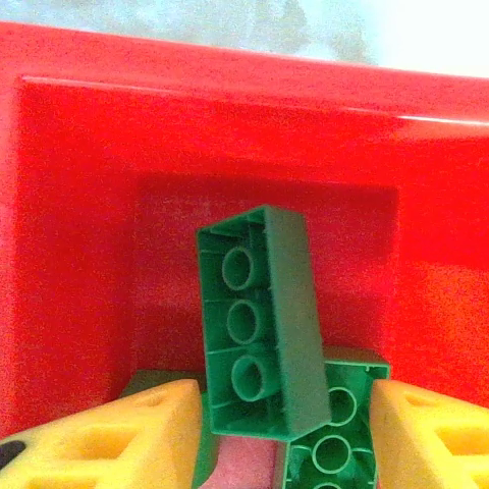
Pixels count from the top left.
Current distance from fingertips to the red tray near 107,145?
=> Approx. 3 inches.
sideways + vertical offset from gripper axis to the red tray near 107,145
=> 2 inches left / 2 inches up.
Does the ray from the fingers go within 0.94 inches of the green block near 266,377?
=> Yep.
